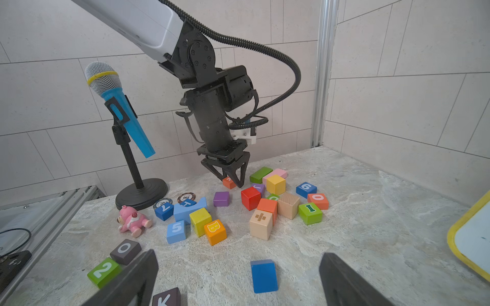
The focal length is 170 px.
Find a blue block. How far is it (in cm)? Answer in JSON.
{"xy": [264, 277], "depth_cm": 21.9}
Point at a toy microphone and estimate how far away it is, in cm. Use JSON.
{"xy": [102, 78], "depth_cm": 31.4}
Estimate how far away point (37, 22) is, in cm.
37.2
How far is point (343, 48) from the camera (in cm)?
49.4
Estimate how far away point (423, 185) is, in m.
0.364
